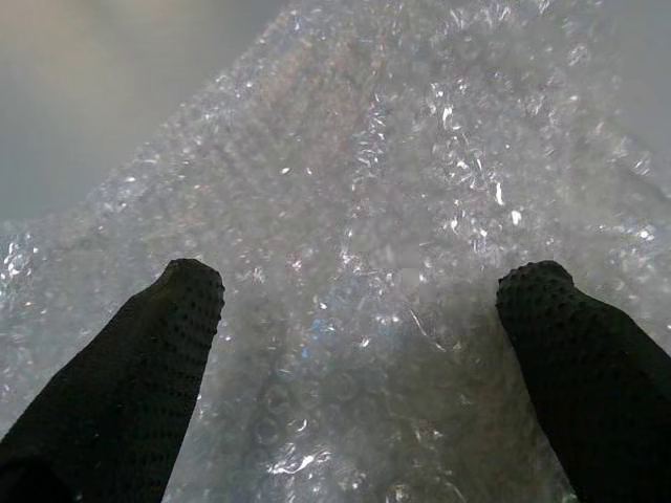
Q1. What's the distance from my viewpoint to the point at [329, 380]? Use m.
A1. About 0.104 m

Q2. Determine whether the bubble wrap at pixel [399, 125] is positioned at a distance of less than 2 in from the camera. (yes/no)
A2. No

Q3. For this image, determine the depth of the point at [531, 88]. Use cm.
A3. About 12.4 cm

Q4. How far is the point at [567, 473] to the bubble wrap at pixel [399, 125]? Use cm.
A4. About 9.7 cm

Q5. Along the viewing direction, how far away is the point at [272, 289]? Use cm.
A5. About 11.8 cm

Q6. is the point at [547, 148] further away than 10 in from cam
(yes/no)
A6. No

